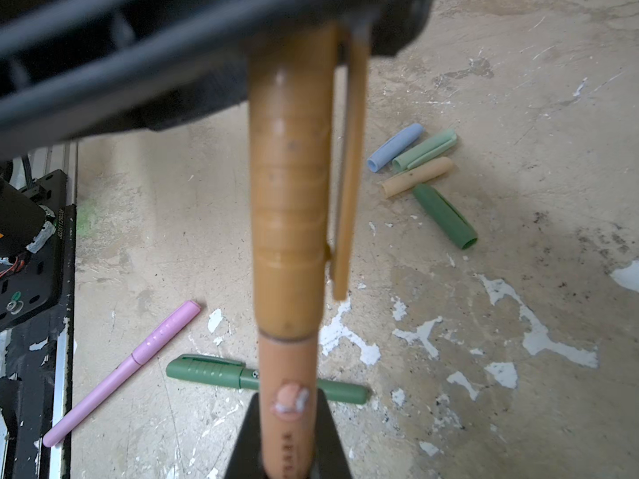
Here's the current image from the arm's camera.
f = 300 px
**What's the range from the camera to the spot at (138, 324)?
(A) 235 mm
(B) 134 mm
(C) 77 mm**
A

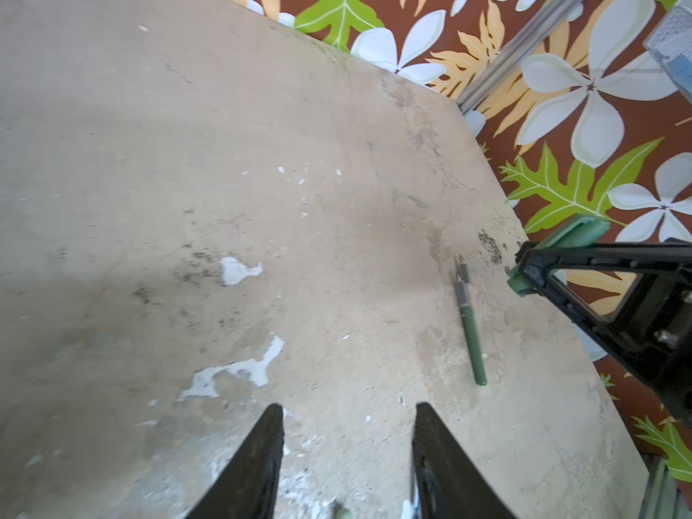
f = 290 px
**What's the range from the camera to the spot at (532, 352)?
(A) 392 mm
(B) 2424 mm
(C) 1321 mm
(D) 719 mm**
A

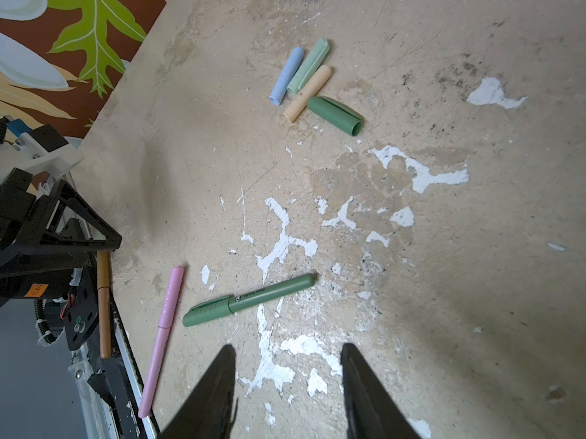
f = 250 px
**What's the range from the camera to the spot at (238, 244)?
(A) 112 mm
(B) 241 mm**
B

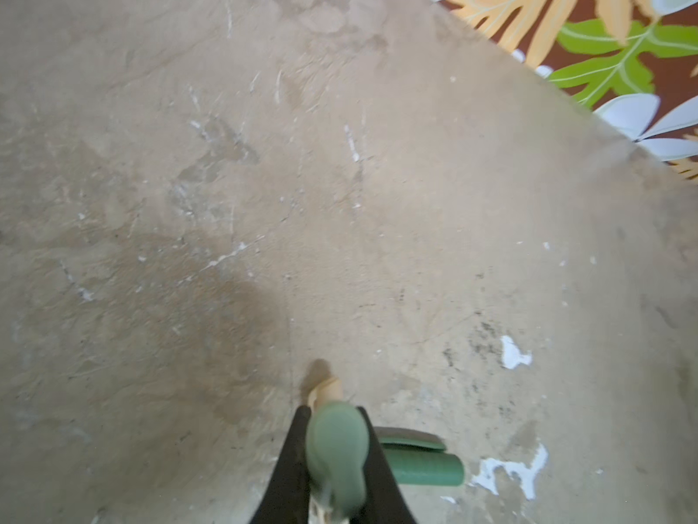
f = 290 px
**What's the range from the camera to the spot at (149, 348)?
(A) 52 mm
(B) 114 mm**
B

